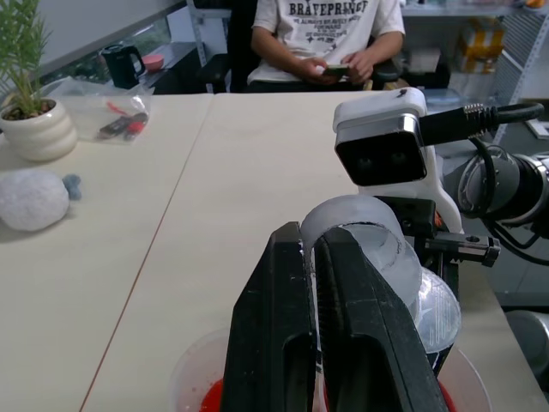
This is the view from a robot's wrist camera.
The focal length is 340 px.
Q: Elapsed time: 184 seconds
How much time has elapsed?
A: The elapsed time is 184 seconds.
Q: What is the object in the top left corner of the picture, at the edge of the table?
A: A potted plant
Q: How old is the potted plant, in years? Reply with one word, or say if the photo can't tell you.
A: Unknown
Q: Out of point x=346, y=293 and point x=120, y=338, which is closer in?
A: point x=346, y=293
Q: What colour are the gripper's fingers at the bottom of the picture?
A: The gripper's fingers are black.
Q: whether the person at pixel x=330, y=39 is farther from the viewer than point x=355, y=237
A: yep
